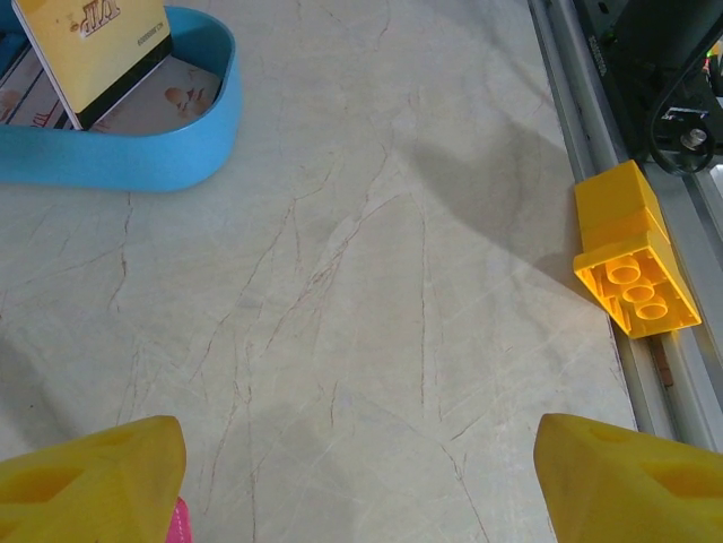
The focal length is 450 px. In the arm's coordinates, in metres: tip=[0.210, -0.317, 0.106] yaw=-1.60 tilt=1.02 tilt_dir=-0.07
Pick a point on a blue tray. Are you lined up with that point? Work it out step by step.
Blue tray: pixel (170, 161)
Spot straight below the gripper: (342, 491)
Error right in the image ≈ -0.083 m
Error up in the image ≈ 0.135 m
Image right, in the arm's axes = (cos(yaw), sin(yaw)) = (cos(-1.60), sin(-1.60)) = (-0.029, -1.000)
Image up, in the arm's axes = (-sin(yaw), cos(yaw)) = (1.000, -0.029)
Move = error right × image right + error up × image up = -0.083 × (-0.029, -1.000) + 0.135 × (1.000, -0.029) = (0.137, 0.079) m
Target = tip + move = (0.210, -0.317) + (0.137, 0.079) = (0.347, -0.238) m
Length of the move = √(0.137² + 0.079²) = 0.158 m
Lined up (within 0.02 m)? 0.158 ≥ 0.02, so no
